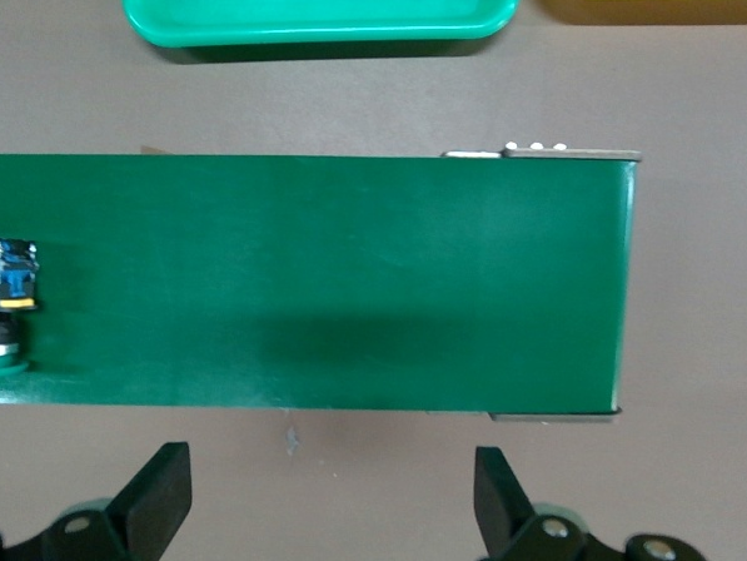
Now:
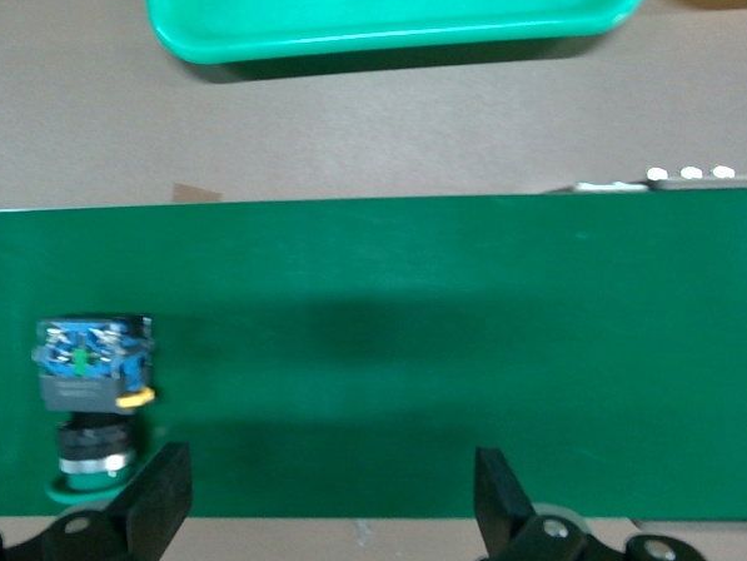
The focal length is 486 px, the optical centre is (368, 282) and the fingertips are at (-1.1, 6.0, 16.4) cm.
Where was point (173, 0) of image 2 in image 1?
out of view
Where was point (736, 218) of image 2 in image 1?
[563, 180]
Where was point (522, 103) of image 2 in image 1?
[426, 91]
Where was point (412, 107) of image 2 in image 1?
[338, 90]
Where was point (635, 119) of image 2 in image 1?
[515, 107]
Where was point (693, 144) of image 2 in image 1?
[560, 128]
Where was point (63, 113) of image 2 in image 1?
[48, 82]
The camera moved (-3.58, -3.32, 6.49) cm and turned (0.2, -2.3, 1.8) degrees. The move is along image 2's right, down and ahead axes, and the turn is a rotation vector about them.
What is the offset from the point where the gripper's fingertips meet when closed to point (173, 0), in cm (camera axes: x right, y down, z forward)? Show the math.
Same point in image 1: out of view, so can't triangulate
Depth by eye ≈ 25.2 cm
Right of the camera ≈ -10.3 cm
Down from the camera ≈ -14.8 cm
From the fingertips = (right, down, depth) - fingertips = (-10.3, -14.8, 25.2) - (-1.1, 6.0, 16.4) = (-9.2, -20.8, 8.8) cm
If I closed now, would that point be between the fingertips? no
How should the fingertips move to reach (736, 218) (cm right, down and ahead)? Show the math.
Same point in image 1: (563, 180)
Lens distortion: small
Without the rotation = (563, 180) rotated by (-0.2, 2.3, -1.8) degrees = (583, 174)
Disparity in x = 583 - 736 = -153 px
Pixels from centre = 583 - 368 = 215 px
Depth = (focal length × move right - pixels from centre × move ahead) / disparity = (486 × (-3.58) - 215 × 6.49) / (-153) = (-1739.88 - 1395.35) / (-153) = -3135.23 / (-153) = 20.5 cm
Right of the camera ≈ 15.7 cm
Down from the camera ≈ -2.7 cm
From the fingertips = (right, down, depth) - fingertips = (15.7, -2.7, 20.5) - (-1.1, 6.0, 16.4) = (16.8, -8.7, 4.1) cm
If I closed now, would that point be between the fingertips? no
